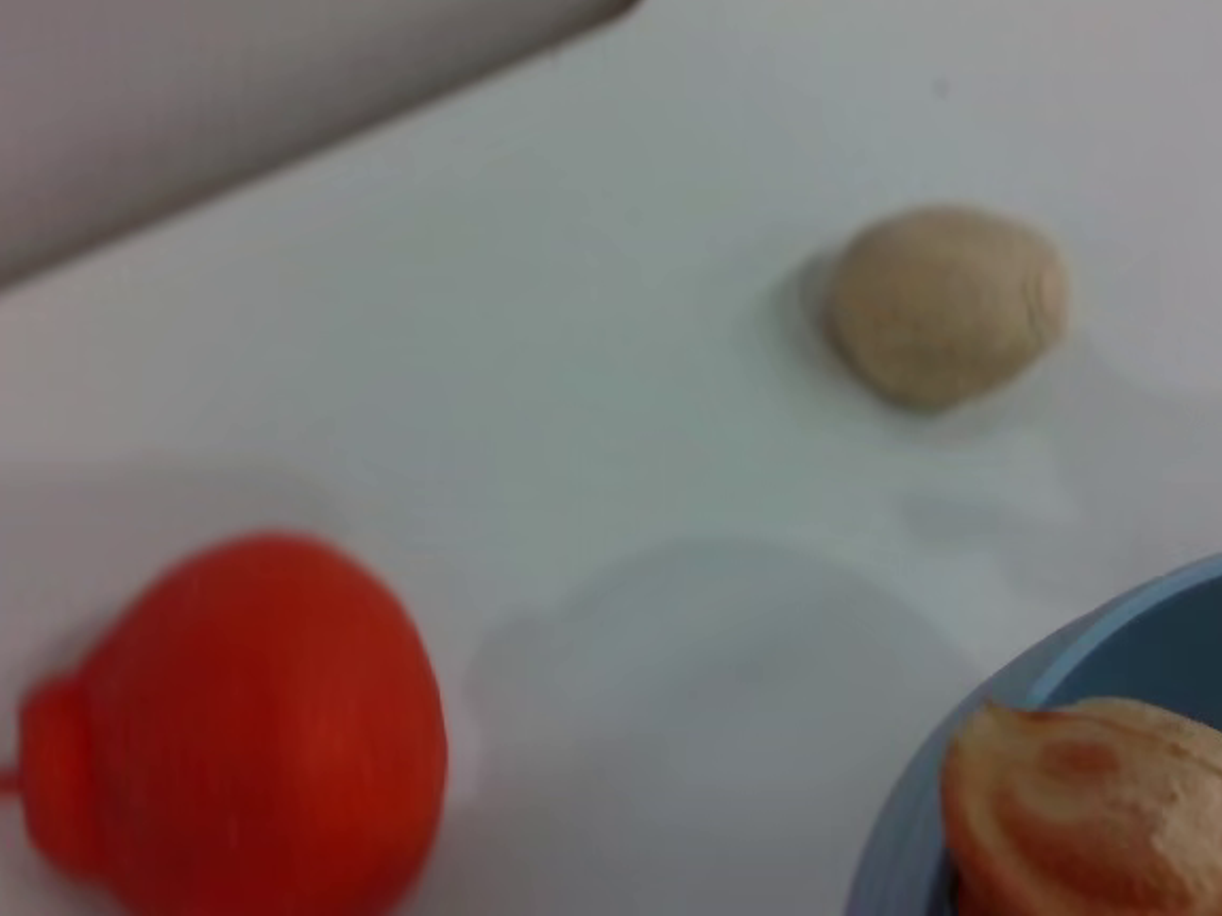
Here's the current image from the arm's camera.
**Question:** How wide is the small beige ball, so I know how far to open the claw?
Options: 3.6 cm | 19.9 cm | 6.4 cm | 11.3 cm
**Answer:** 6.4 cm

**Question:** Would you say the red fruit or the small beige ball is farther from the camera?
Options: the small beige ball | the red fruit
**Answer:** the small beige ball

